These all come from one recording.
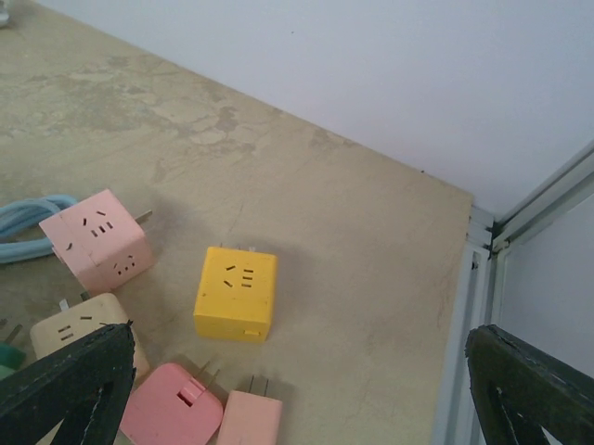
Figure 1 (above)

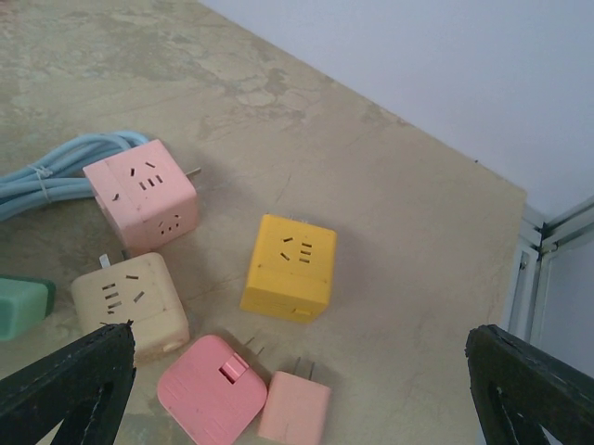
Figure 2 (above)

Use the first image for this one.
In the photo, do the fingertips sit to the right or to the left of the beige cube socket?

right

